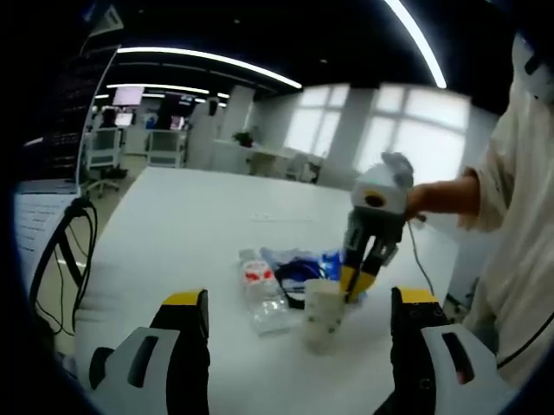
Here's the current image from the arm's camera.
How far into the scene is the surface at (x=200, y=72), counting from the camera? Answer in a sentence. The distance between the lens and the surface at (x=200, y=72) is 3.381 m.
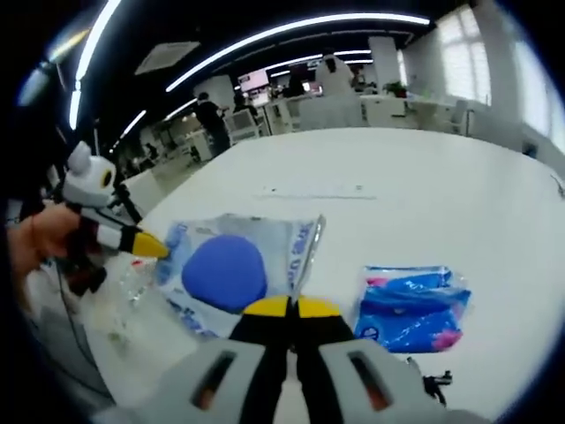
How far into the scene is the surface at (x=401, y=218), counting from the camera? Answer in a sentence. The distance between the lens and the surface at (x=401, y=218) is 0.275 m.
